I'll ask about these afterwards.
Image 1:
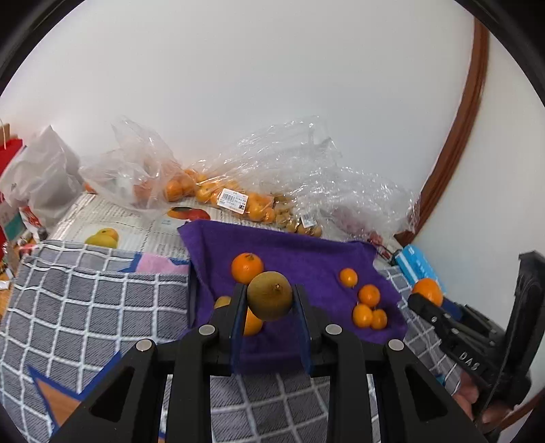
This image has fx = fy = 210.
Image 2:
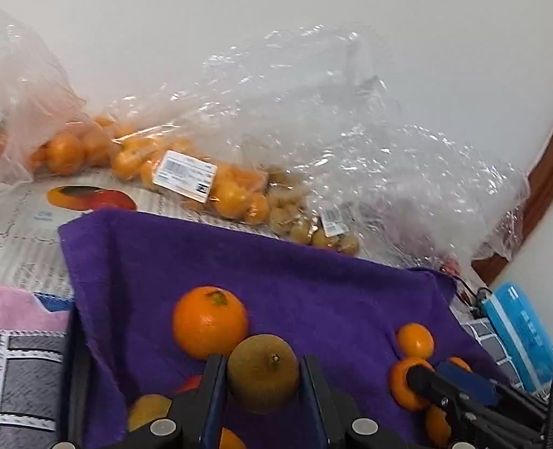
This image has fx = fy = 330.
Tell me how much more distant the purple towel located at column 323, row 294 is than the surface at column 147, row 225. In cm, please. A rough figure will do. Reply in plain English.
7 cm, approximately.
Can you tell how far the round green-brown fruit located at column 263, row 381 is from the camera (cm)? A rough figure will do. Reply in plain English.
Around 10 cm.
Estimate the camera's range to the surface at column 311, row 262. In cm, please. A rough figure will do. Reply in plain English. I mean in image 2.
27 cm from the camera.
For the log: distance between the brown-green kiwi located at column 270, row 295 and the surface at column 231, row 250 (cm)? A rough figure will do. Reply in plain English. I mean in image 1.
They're about 22 cm apart.
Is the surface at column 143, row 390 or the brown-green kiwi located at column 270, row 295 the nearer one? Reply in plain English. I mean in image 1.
the surface at column 143, row 390
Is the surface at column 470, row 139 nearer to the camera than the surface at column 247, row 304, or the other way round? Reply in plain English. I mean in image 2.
The surface at column 247, row 304 is nearer the lens.
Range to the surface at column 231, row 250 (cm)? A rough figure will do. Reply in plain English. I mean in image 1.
Roughly 31 cm.
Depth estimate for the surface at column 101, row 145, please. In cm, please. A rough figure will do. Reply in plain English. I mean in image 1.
About 34 cm from the camera.
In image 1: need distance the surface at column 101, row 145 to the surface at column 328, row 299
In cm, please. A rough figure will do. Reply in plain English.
Straight line: 58 cm.
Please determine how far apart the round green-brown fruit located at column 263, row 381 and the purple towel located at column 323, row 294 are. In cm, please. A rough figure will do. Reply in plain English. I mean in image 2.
Straight line: 18 cm.
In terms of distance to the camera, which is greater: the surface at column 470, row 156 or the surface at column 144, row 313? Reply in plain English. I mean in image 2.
Looks like the surface at column 470, row 156.
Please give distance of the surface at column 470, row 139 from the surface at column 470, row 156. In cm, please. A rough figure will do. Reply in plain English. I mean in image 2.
26 cm
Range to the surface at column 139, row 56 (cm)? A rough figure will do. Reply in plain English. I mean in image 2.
Estimated at 31 cm.
